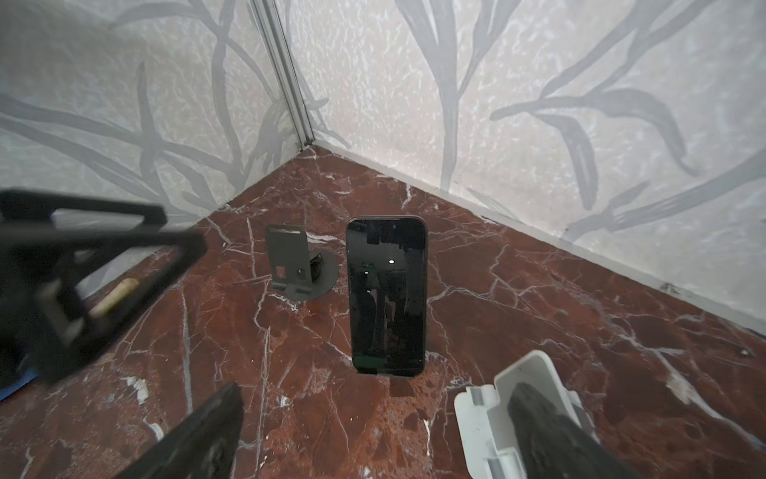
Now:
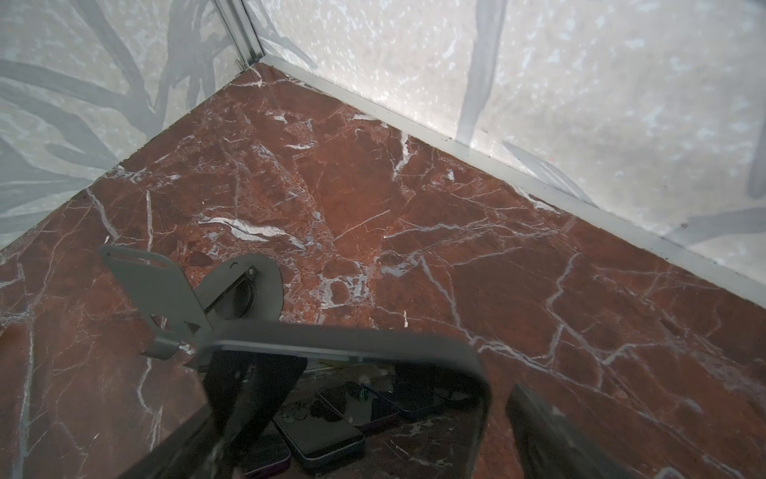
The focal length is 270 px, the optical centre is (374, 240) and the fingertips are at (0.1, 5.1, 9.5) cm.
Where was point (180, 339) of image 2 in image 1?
[289, 282]
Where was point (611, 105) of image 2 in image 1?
[514, 167]
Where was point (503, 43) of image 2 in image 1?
[458, 137]
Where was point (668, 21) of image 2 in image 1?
[525, 130]
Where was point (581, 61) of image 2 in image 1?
[495, 146]
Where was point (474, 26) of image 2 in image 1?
[443, 129]
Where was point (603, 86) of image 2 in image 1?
[508, 157]
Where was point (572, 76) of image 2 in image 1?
[493, 153]
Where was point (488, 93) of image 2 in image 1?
[455, 162]
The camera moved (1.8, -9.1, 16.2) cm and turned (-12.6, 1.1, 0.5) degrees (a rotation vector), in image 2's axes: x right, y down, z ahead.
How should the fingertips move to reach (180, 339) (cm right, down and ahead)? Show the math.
In image 1: (289, 282)
Lens distortion: small
With the camera's turn undone = (289, 282) rotated by (12.6, -1.1, -0.5) degrees = (284, 223)
Parallax in y = 223 - 339 = -116 px
Pixels from centre = 223 - 240 = -17 px
Depth = (focal length * move down - pixels from centre * move ahead) / parallax = (270 * (-9.1) - (-17) * 16.2) / (-116) = (-2457 - (-275.4)) / (-116) = -2181.6 / (-116) = 18.8 cm
Right of the camera ~ -13.5 cm
Down from the camera ~ 6.4 cm
Offset = (right, down, depth) - fingertips = (-13.5, 6.4, 18.8) - (0.1, 5.1, 9.5) = (-13.6, 1.3, 9.3) cm
Between the fingers? no
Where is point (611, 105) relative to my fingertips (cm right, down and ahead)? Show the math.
In image 1: (514, 167)
Lens distortion: small
With the camera's turn undone = (514, 167) rotated by (12.6, -1.1, -0.5) degrees = (519, 98)
Parallax in x = 519 - 611 = -92 px
Pixels from centre = 519 - 374 = 145 px
Depth = (focal length * move right - pixels from centre * move ahead) / parallax = (270 * 1.8 - 145 * 16.2) / (-92) = (486 - 2349) / (-92) = -1863 / (-92) = 20.2 cm
Right of the camera ~ 17.8 cm
Down from the camera ~ -9.4 cm
Offset = (right, down, depth) - fingertips = (17.8, -9.4, 20.2) - (0.1, 5.1, 9.5) = (17.7, -14.5, 10.7) cm
Between the fingers? no
